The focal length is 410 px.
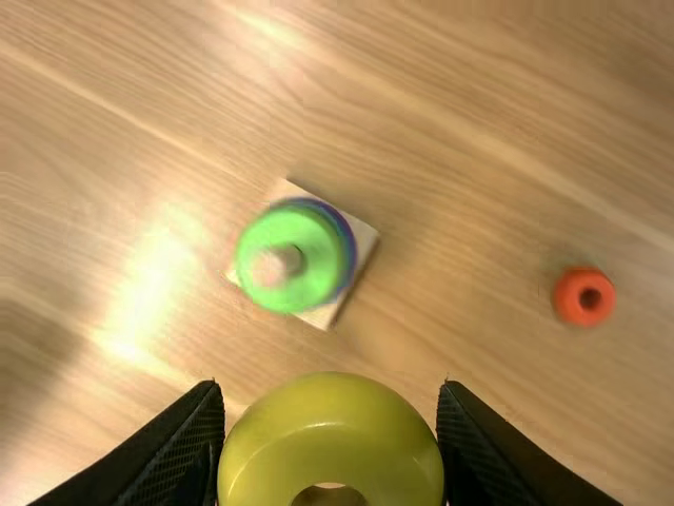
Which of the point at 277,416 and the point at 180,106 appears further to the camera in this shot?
the point at 180,106

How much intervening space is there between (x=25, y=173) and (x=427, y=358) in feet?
1.126

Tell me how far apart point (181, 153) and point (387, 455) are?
0.958ft

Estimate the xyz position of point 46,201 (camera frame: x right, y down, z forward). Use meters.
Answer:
(-0.220, -0.041, 0.314)

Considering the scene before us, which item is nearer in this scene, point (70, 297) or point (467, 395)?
point (467, 395)

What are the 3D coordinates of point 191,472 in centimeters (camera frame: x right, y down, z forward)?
(-2.7, 4.2, 7.8)

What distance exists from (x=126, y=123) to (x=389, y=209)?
21.1 cm

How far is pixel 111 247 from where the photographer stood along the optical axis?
1.035 ft

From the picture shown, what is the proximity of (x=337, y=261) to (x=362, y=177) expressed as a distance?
0.133m

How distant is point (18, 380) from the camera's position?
0.320 metres

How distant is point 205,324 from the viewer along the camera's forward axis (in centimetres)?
31.9

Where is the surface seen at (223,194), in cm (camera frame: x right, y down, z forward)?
(-8.2, -4.6, 31.4)

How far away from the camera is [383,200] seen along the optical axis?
1.030 ft

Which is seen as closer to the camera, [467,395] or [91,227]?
[467,395]

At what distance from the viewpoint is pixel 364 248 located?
0.968 feet

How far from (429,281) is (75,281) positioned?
276 mm

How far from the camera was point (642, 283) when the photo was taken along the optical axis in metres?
0.318

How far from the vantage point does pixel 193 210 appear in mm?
314

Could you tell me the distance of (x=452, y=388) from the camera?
87mm

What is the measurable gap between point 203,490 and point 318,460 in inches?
1.11

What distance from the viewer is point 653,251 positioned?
12.45 inches
